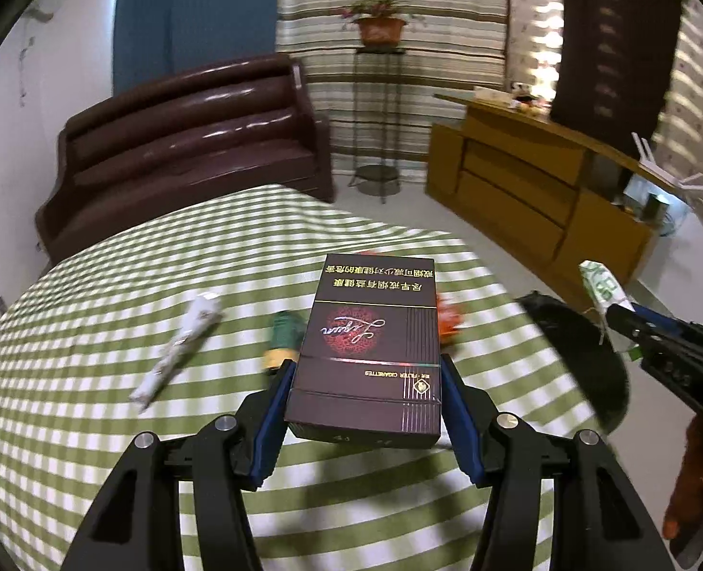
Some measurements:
Point to the cigarette carton, then give the depth in cm.
[369, 348], 11.0 cm

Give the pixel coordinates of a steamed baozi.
There isn't a steamed baozi in this view.

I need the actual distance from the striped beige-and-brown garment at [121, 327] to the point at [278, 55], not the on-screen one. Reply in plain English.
I can't spot any striped beige-and-brown garment.

